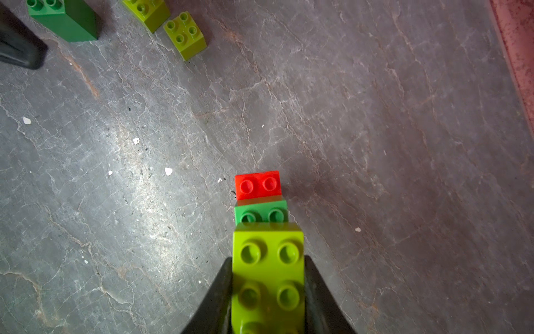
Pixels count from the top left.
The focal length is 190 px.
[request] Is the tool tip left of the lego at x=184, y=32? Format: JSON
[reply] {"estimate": false}
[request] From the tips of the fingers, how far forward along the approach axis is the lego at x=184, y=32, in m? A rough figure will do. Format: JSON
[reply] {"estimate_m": 0.18}
